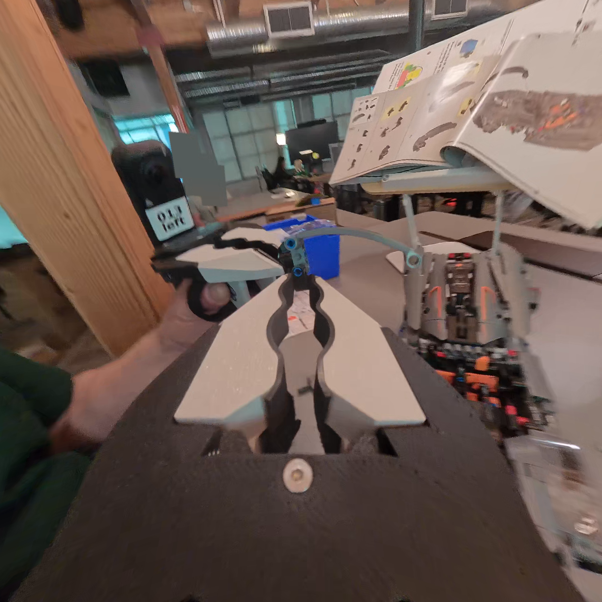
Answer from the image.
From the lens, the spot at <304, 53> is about four thousand five hundred nineteen millimetres away.
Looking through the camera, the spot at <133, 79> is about four thousand seven hundred twenty-five millimetres away.
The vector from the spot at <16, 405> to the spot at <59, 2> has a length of five thousand four hundred sixty-six millimetres.
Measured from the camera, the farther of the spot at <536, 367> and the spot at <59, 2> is the spot at <59, 2>.
